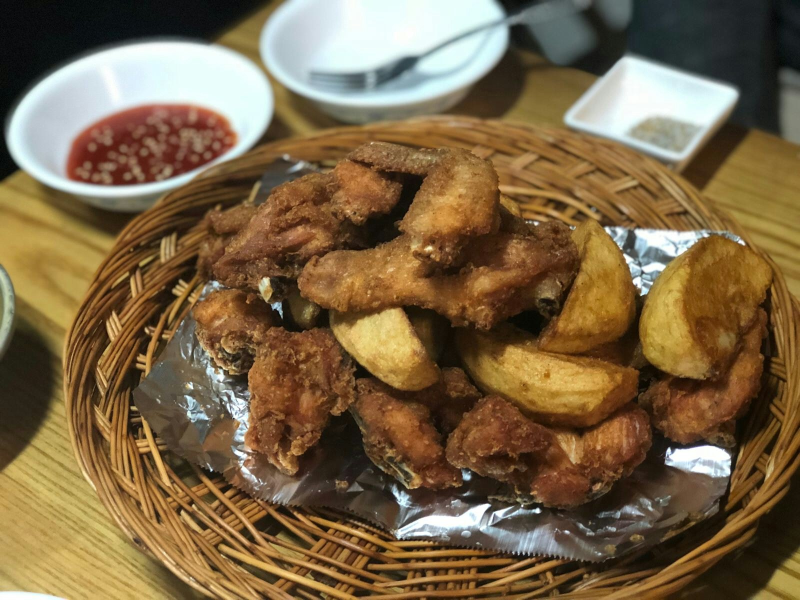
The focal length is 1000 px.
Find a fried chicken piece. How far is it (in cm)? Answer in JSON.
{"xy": [454, 292], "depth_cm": 35.8}
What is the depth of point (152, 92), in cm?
59.4
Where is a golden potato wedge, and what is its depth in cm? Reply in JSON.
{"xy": [545, 378], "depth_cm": 36.2}
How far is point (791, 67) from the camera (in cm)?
69.0
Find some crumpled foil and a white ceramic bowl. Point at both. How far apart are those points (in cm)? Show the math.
Crumpled foil: pixel (422, 513), depth ~ 38.7 cm
White ceramic bowl: pixel (130, 89), depth ~ 59.0 cm
Offset in the image plane ~ 26.5 cm
Depth offset = 59.0 - 38.7 = 20.3 cm
Total distance = sqrt(offset in the image plane**2 + depth offset**2) = sqrt(26.5**2 + 20.3**2) = 33.4 cm
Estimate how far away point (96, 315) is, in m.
0.427
